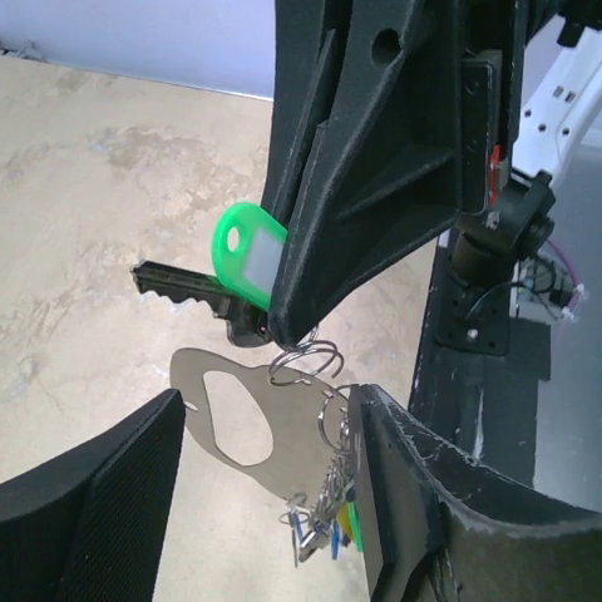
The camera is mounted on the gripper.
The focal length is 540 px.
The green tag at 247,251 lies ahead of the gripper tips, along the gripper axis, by two centimetres.
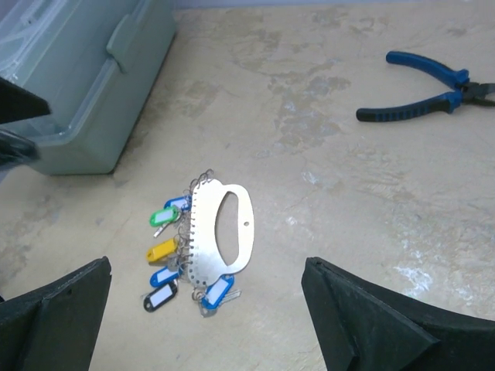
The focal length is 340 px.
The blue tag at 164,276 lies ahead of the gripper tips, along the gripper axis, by sixteen centimetres.
